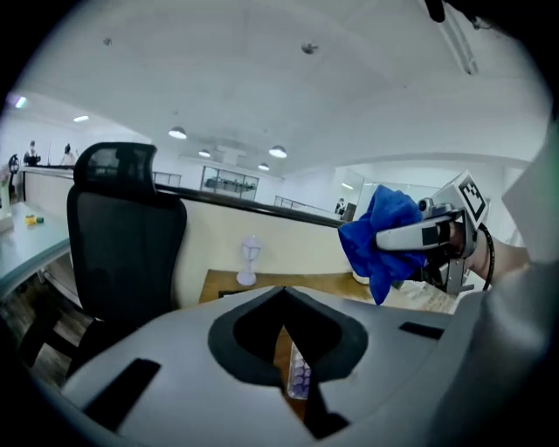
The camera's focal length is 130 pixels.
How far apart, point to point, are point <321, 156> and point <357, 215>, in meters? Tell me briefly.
Roughly 2.114 m in a straight line.
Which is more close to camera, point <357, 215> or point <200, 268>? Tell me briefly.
Point <200, 268>, I think.
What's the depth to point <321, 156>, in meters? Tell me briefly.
Point <321, 156> sits about 3.481 m away.
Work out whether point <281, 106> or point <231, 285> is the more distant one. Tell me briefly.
My answer is point <281, 106>.
